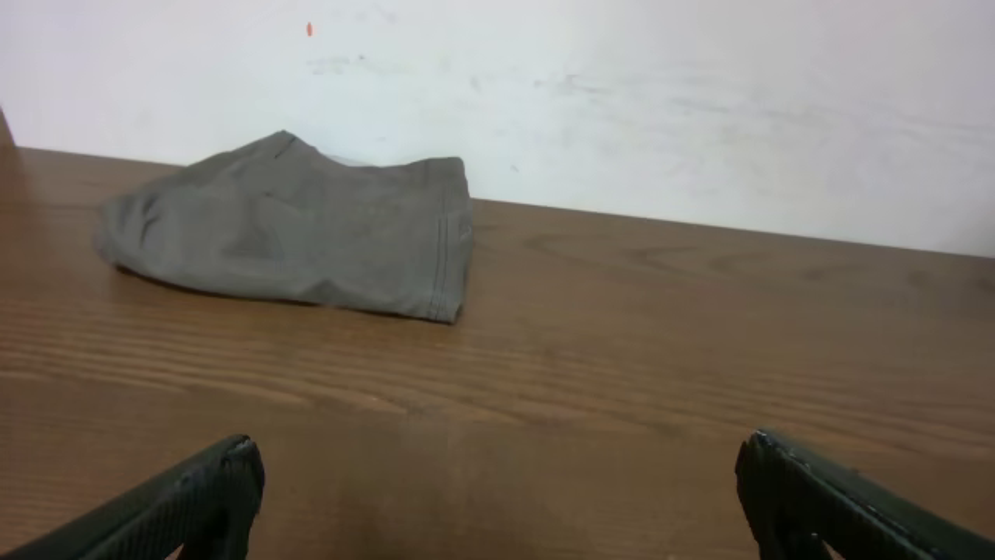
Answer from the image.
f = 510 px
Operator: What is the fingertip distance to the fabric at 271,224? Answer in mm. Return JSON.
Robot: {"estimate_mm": 394}
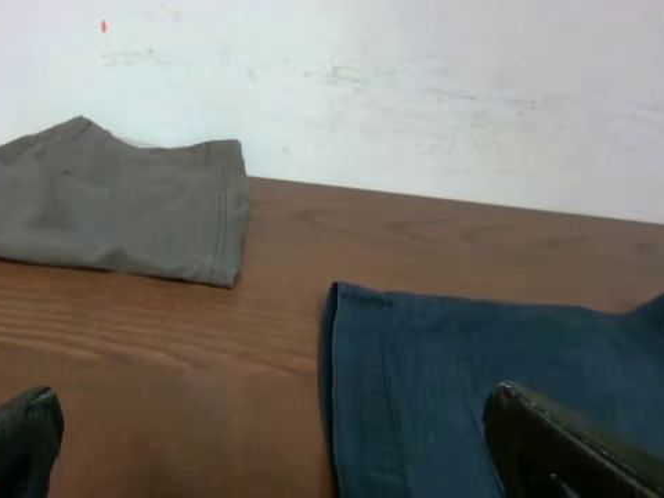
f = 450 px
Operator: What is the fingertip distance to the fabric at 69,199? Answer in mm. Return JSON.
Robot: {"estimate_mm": 394}
